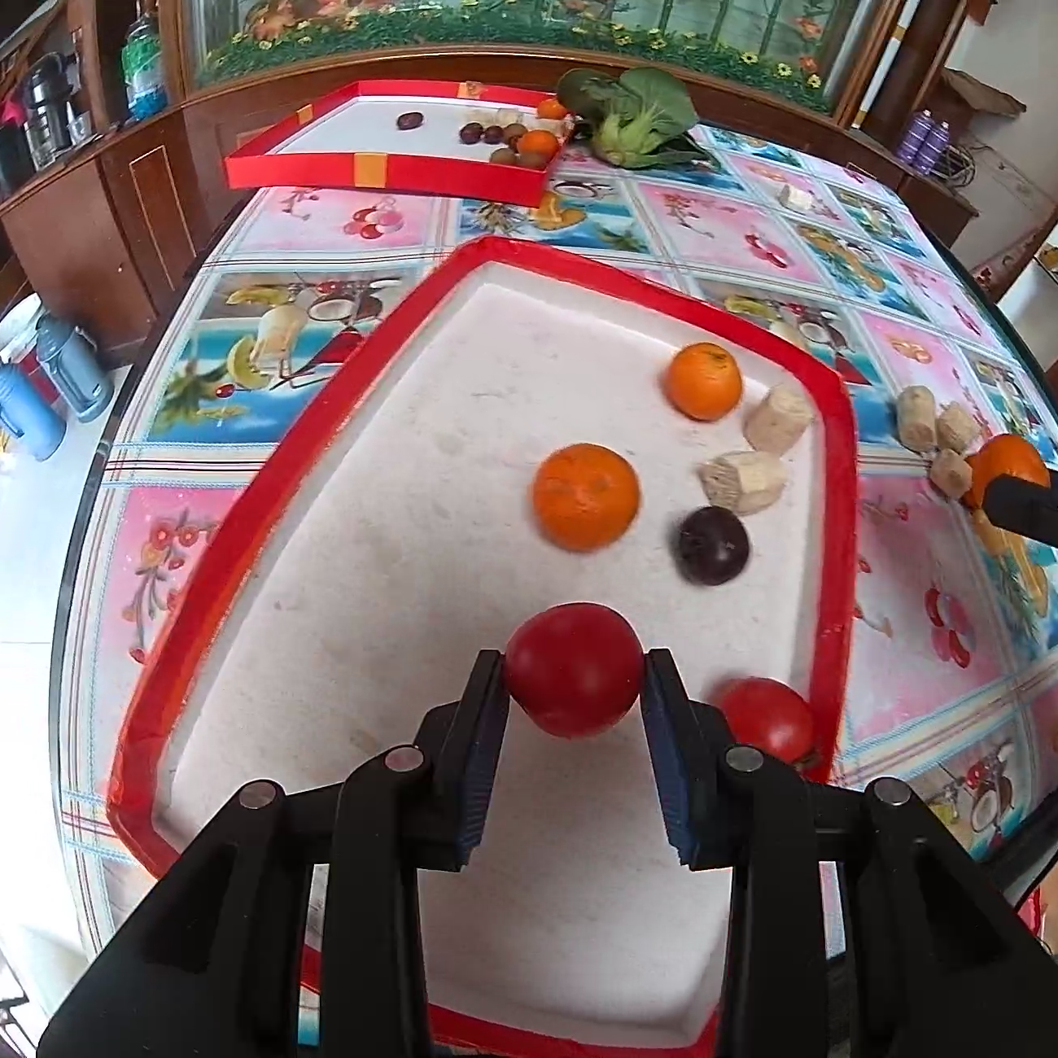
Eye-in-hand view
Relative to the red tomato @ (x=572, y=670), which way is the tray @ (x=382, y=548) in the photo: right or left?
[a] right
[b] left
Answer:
[b] left
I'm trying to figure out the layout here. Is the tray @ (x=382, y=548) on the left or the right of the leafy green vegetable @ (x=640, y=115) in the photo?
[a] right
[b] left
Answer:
[b] left
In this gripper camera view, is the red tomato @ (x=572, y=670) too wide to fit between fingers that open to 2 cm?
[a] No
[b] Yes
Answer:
[b] Yes
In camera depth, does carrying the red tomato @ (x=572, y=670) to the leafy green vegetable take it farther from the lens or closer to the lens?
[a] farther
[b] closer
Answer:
[a] farther
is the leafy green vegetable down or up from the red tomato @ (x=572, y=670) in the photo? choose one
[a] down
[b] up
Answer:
[b] up
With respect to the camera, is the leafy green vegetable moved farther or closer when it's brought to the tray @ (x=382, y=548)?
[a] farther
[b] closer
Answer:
[b] closer
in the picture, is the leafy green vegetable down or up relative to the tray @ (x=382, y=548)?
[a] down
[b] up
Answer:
[b] up
